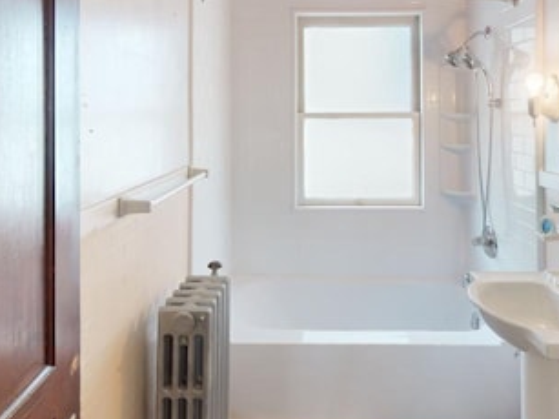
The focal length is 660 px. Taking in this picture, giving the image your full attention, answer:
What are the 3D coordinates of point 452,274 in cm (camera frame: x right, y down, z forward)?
(110, 41, 414)

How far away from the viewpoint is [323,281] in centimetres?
414

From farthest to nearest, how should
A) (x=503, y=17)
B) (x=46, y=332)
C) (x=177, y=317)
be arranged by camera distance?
1. (x=503, y=17)
2. (x=177, y=317)
3. (x=46, y=332)

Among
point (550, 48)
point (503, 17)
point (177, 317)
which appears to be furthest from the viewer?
point (503, 17)

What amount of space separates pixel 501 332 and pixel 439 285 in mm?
2082

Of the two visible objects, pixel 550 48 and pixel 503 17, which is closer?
pixel 550 48

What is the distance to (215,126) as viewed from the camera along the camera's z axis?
3571 millimetres

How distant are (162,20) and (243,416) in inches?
67.5

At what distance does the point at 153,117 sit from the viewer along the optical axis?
2.22m

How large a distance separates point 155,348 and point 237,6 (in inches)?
99.6

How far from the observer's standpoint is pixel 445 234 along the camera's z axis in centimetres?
414

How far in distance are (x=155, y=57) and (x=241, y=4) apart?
2023 mm

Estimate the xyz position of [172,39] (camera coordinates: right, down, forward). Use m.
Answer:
(-0.40, -0.64, 2.49)

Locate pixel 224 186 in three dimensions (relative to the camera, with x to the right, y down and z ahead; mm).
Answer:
(-321, -135, 3954)

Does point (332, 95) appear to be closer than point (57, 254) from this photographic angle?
No

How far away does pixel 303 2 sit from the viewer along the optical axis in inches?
161

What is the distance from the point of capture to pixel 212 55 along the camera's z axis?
3.45 metres

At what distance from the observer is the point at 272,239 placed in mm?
4214

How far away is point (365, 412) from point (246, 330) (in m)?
0.65

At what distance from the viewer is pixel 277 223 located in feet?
13.8

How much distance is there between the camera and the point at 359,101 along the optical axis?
13.9ft

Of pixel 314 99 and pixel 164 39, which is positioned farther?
pixel 314 99

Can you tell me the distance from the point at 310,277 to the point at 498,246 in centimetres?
125
